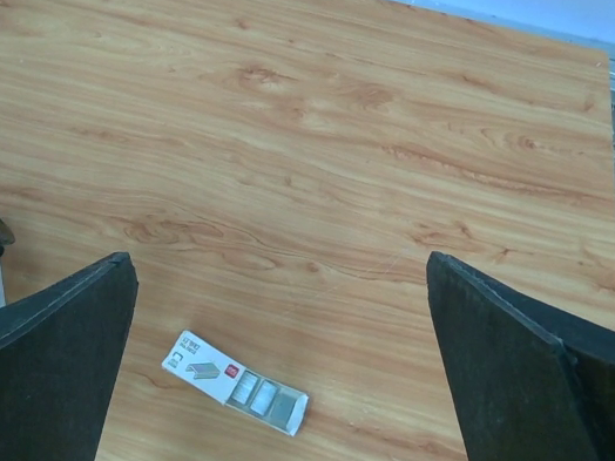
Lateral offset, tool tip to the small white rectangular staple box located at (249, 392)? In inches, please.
Maybe 0.7 in left.
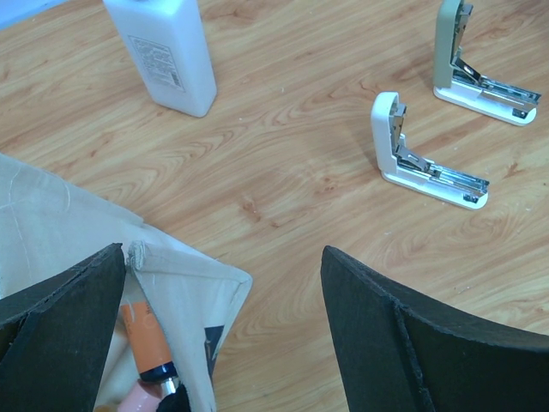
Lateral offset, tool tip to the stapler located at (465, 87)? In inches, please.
Maybe 10.4 in right.
